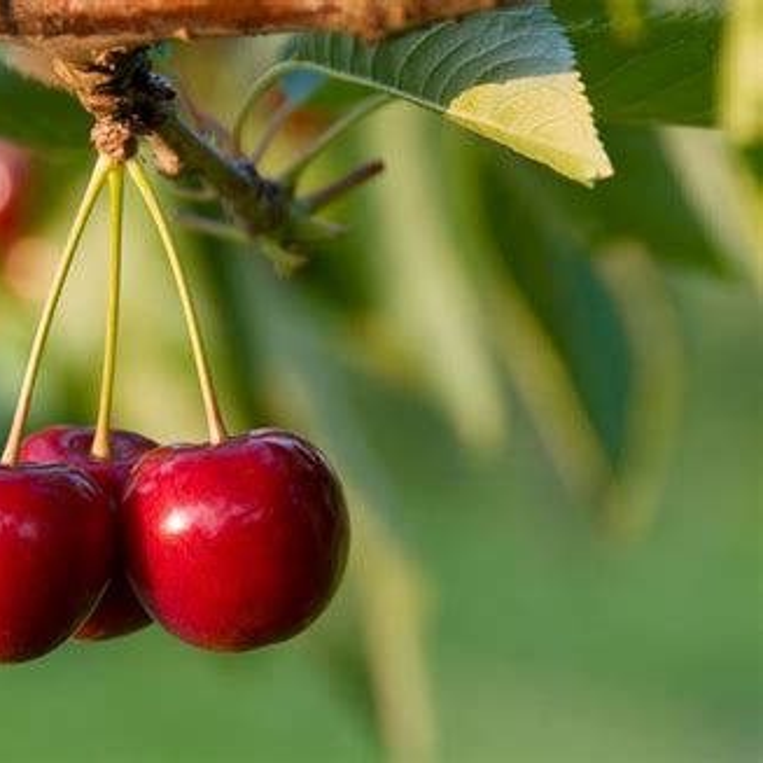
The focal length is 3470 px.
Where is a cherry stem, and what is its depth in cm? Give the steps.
Pixel: (52, 311)
Edges: (5, 465), (101, 157)
Size in pixels = √((101 - 5)² + (465 - 157)²) = 323 px
Actual size ≈ 3.7 cm
Distance from the camera = focal length × actual size / size in pixels = 3470 × 3.7 / 323 = 39.7 cm
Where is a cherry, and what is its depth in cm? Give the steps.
Pixel: (236, 537)
Edges: (127, 565), (346, 512)
Size in pixels = √((346 - 127)² + (565 - 512)²) = 225 px
Actual size ≈ 2.5 cm
Distance from the camera = focal length × actual size / size in pixels = 3470 × 2.5 / 225 = 38.6 cm
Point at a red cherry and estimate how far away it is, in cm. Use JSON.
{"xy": [3, 554], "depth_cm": 37.8}
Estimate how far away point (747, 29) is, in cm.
29.4
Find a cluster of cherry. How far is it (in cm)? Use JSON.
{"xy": [120, 514], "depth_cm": 38.6}
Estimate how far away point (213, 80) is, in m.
0.67
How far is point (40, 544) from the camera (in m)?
0.38
